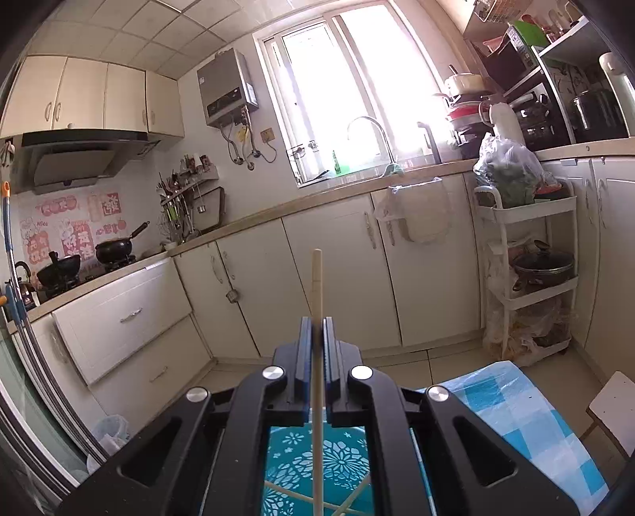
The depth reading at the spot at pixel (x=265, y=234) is 1.007 m.
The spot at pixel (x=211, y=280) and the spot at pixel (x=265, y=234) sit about 0.402 m from each other.
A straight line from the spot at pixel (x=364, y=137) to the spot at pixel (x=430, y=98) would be 0.529 m long.
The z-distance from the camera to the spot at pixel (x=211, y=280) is 1.153 m.
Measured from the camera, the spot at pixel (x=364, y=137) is 1.312 m away.
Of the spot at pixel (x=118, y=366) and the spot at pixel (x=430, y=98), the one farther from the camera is the spot at pixel (x=430, y=98).
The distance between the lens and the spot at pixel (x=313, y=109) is 1.341 m.
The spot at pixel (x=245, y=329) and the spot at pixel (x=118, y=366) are 0.691 m apart.
